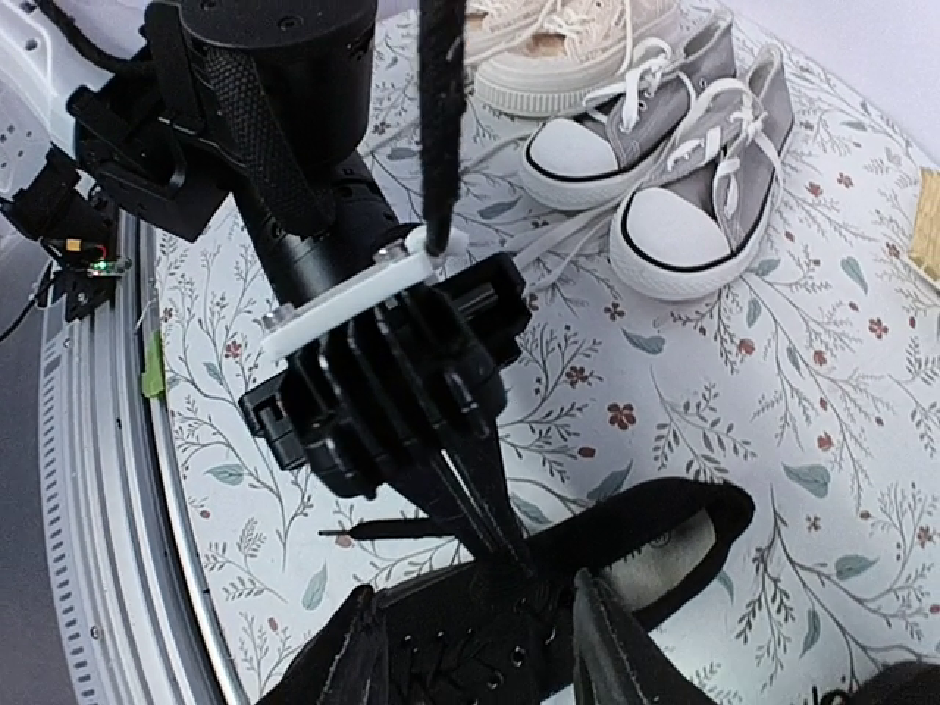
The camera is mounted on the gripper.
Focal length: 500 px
For a loop over y counting down from height-1 in top-left-origin pixel coordinates, which is reached first, the white toe cap @ <566, 150> or the black shoe @ <478, 632>?
Answer: the black shoe
Which way, right or left, should a helper shove the white toe cap @ <566, 150>, as seen by the camera, so the gap between it and the gripper shrinks?
Answer: left
Imagine walking toward the camera from a point far beyond both objects along its line of sight. Which would you reach second, the white toe cap @ <566, 150> or the black shoe @ <478, 632>?
Answer: the black shoe
If the gripper shifted slightly left, as seen from its camera, would its distance to the white toe cap @ <566, 150> become larger or smaller?
Answer: larger
